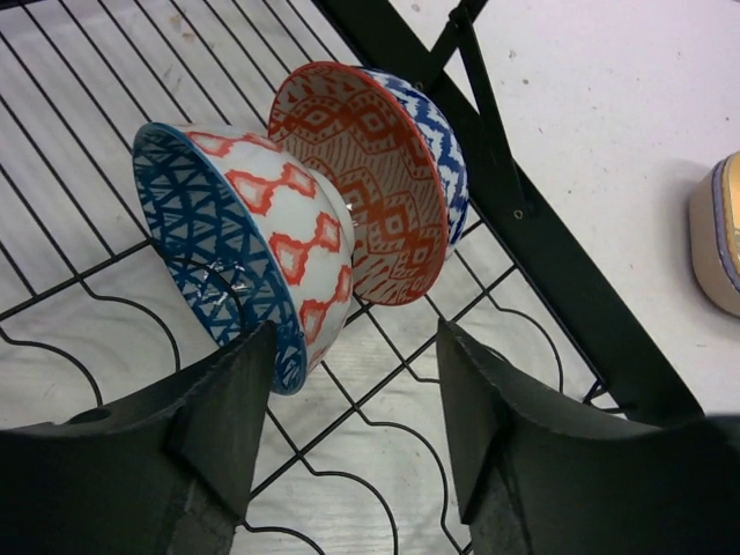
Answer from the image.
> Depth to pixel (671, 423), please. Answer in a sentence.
The photo places pixel (671, 423) at a depth of 0.257 m.
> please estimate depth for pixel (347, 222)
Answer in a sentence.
The camera depth at pixel (347, 222) is 0.190 m.
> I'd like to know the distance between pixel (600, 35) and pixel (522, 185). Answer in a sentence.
Measured in 3D, the distance from pixel (600, 35) to pixel (522, 185) is 0.288 m.
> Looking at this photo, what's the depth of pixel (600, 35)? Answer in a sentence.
Pixel (600, 35) has a depth from the camera of 0.431 m.
